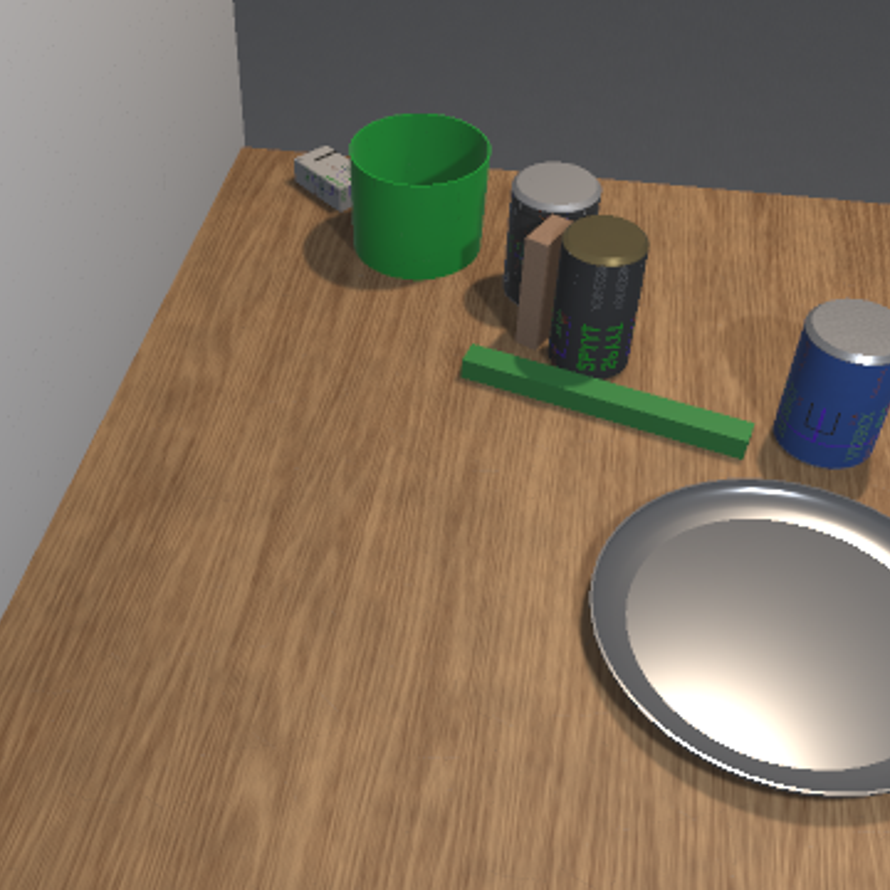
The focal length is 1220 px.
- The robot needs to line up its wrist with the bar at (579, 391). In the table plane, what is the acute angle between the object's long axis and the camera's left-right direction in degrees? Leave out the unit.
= 23
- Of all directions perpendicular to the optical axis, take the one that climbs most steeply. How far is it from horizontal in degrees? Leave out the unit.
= 46
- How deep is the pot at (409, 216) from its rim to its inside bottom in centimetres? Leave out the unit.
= 9.1
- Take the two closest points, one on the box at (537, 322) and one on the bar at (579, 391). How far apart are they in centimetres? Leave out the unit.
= 3.5
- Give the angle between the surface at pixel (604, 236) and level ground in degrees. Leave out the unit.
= 0
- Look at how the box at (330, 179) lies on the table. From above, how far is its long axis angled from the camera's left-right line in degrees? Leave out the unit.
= 48
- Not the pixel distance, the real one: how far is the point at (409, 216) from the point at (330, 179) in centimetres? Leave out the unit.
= 15.4
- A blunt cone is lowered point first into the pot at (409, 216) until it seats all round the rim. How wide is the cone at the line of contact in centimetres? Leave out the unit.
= 12.1
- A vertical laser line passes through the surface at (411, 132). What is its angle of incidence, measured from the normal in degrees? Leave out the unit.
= 89
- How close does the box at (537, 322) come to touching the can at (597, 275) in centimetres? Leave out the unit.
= 0.7
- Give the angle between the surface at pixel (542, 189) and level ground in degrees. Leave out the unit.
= 1
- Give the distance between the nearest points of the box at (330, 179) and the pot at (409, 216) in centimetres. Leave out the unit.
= 2.6
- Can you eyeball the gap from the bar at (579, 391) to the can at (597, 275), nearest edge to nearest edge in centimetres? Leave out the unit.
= 1.0
